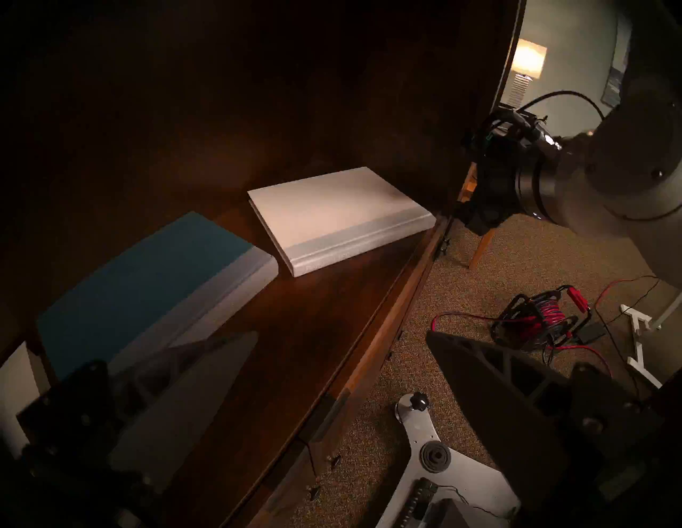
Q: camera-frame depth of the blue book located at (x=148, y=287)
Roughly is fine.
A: ~25 cm
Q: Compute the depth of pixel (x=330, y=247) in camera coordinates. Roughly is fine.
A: ~33 cm
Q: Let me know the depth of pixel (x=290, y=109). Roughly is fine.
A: ~42 cm
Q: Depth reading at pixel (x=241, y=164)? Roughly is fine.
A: ~38 cm
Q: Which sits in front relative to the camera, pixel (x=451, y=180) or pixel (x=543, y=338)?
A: pixel (x=451, y=180)
